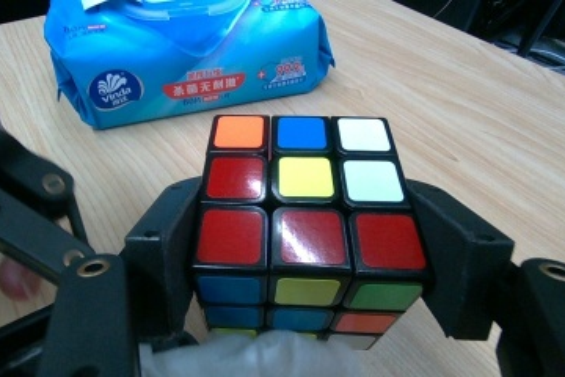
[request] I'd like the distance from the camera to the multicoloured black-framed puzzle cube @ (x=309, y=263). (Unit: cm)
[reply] 7.0 centimetres
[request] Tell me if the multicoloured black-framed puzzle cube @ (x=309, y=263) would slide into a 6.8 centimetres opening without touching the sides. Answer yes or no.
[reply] yes
